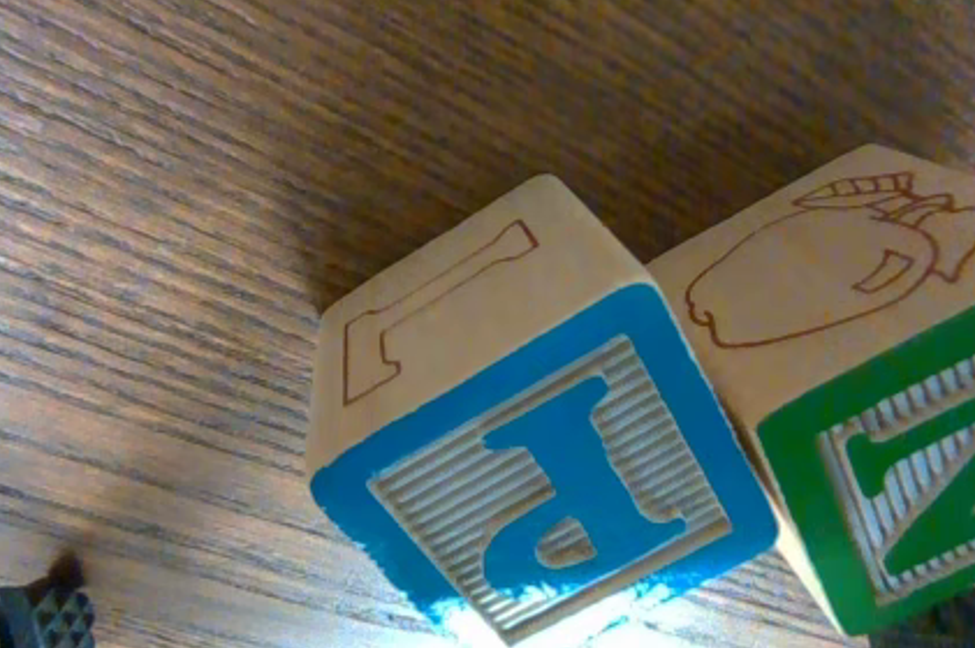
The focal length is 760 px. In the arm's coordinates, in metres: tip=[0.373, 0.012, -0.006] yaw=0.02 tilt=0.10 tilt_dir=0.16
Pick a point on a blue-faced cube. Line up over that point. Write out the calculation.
Blue-faced cube: pixel (533, 475)
Spot straight below the gripper: (441, 573)
Gap right in the picture ≈ 0.005 m
Gap up in the picture ≈ 0.037 m
Picture right, in the arm's axes = (cos(yaw), sin(yaw)) = (cos(0.02), sin(0.02)) = (1.000, 0.020)
Picture up, in the arm's axes = (-sin(yaw), cos(yaw)) = (-0.020, 1.000)
Move = gap right * picture right + gap up * picture up = 0.005 * (1.000, 0.020) + 0.037 * (-0.020, 1.000) = (0.004, 0.037) m
New position = tip + move = (0.373, 0.012) + (0.004, 0.037) = (0.377, 0.049) m
Length of the move = sqrt(0.004^2 + 0.037^2) = 0.037 m
Already lined up (within 0.02 m)? 0.037 >= 0.02, so no
